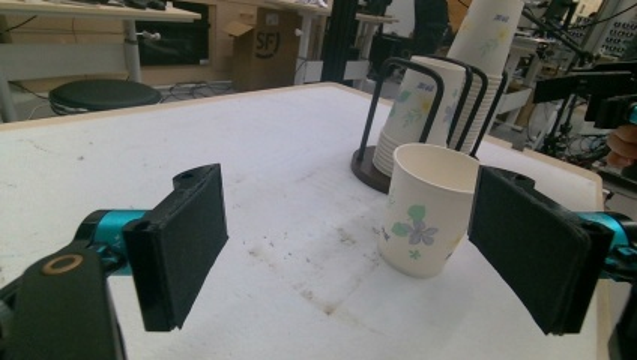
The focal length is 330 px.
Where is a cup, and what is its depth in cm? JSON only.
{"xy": [430, 197], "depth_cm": 20.6}
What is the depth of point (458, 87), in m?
0.32
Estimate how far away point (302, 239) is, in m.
0.26
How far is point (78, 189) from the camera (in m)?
0.27
